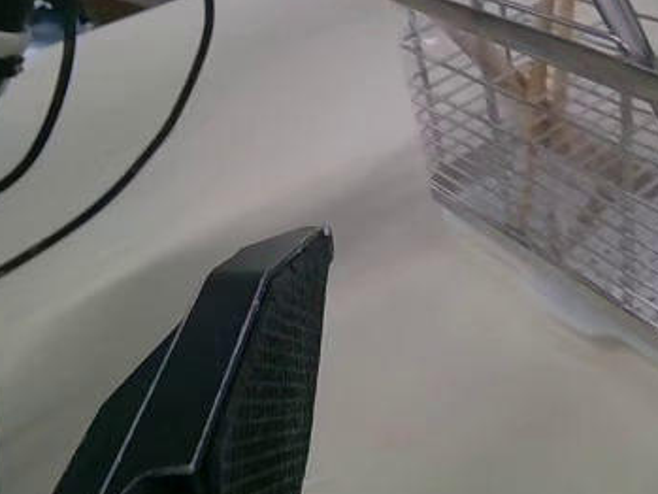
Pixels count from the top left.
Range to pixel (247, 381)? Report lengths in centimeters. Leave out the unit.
6.9

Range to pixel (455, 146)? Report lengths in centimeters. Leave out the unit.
37.1

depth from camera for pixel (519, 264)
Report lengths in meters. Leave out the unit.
0.355

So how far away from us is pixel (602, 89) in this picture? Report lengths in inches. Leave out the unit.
9.4

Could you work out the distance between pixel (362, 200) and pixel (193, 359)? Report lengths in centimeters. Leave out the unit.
36.2

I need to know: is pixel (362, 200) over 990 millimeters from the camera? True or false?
false

